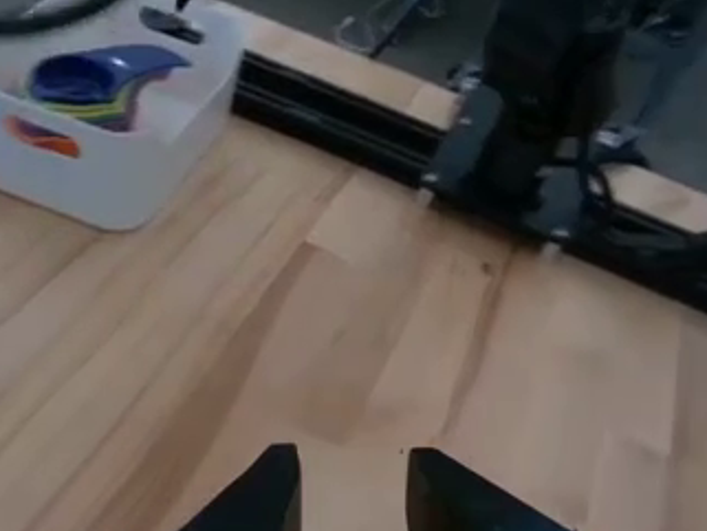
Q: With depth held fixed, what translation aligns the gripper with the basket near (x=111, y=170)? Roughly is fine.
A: 130 millimeters left and 18 millimeters up.
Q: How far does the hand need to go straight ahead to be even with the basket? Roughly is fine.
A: Roughly 360 millimeters.
